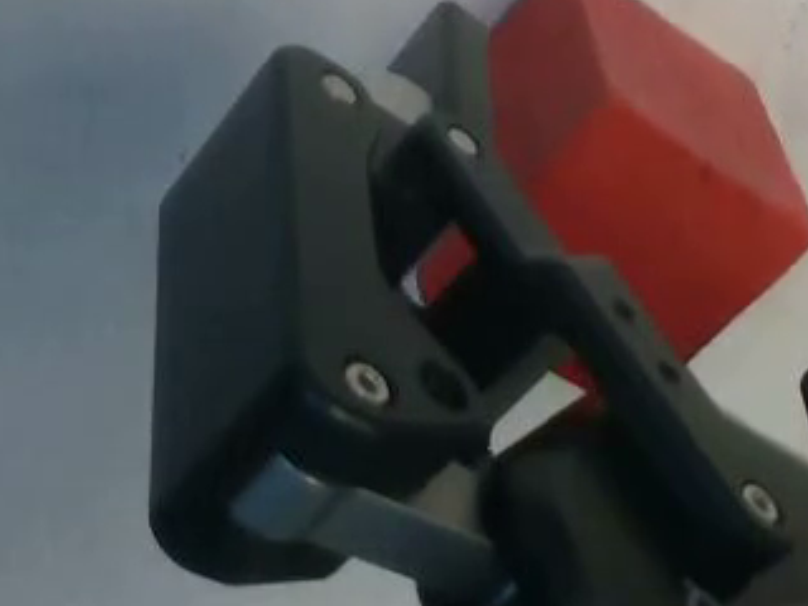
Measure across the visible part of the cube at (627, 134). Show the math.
Real size ≈ 6.9 cm
Edge pixels: (503, 16), (779, 280)
Size in the image = √((779 − 503)² + (280 − 16)²) = 382 px
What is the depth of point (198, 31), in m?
0.28
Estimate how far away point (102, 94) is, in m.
0.28
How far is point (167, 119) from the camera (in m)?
0.29
